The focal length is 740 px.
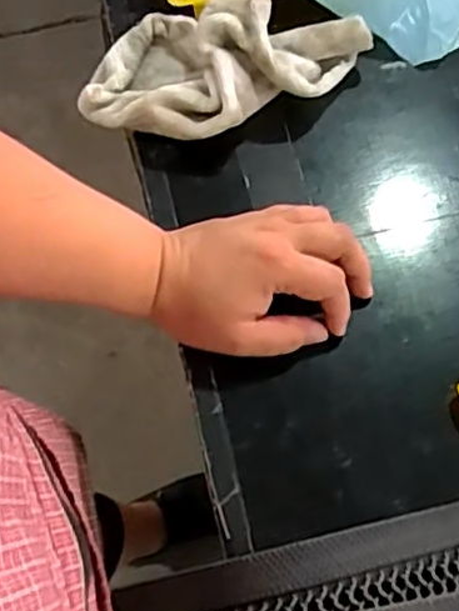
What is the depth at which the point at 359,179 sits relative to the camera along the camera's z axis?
0.520 meters

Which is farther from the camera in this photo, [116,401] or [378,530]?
[116,401]

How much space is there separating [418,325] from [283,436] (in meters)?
0.115

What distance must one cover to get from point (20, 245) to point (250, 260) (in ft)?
0.423

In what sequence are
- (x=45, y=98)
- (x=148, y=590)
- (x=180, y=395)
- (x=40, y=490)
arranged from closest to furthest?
(x=40, y=490) < (x=148, y=590) < (x=180, y=395) < (x=45, y=98)

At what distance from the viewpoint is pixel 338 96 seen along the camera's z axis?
542 millimetres

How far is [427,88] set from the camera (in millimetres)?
549

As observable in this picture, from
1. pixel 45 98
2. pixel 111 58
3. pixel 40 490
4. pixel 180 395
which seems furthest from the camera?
pixel 45 98

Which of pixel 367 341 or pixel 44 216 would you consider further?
pixel 367 341

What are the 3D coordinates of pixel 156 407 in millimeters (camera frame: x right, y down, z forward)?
(-122, 170, 1325)

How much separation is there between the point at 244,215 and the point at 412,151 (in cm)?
14.4

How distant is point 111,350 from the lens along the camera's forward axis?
1.381 meters

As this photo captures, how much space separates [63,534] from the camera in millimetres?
371

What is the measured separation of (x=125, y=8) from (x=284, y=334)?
1.002 feet

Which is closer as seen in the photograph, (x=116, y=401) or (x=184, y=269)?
(x=184, y=269)

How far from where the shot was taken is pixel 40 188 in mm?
399

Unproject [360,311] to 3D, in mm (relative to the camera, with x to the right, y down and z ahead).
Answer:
(86, 3, 489)

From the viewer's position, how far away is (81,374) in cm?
138.8

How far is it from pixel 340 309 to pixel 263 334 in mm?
50

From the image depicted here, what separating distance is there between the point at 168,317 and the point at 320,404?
0.108 meters

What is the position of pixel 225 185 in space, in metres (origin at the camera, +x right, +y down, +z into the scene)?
(-0.003, -0.086, 0.524)

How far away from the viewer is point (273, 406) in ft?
1.543

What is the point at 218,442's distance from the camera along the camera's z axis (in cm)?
46.3
